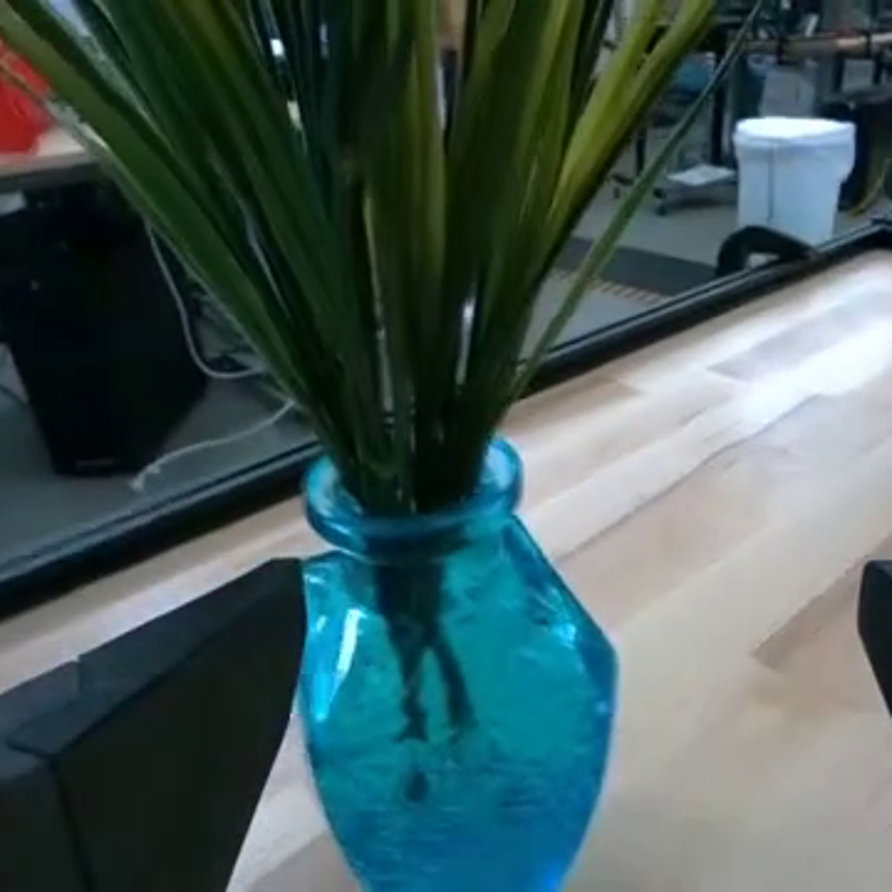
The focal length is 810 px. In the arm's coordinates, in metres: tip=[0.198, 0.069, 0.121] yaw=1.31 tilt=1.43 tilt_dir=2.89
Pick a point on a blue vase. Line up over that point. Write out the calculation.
Blue vase: at (454, 670)
Where the gripper would land: below the picture
Error right in the picture ≈ -0.022 m
Error up in the picture ≈ 0.033 m
Picture right, in the arm's axes = (cos(yaw), sin(yaw)) = (cos(1.31), sin(1.31)) = (0.258, 0.966)
Picture up, in the arm's axes = (-sin(yaw), cos(yaw)) = (-0.966, 0.258)
Move = error right * picture right + error up * picture up = -0.022 * (0.258, 0.966) + 0.033 * (-0.966, 0.258) = (-0.038, -0.013) m
Target = tip + move = (0.198, 0.069) + (-0.038, -0.013) = (0.160, 0.056) m
Distance to move = sqrt((-0.038)^2 + (-0.013)^2) = 0.040 m
Lined up before the move (within 0.02 m)? 0.040 >= 0.02, so no
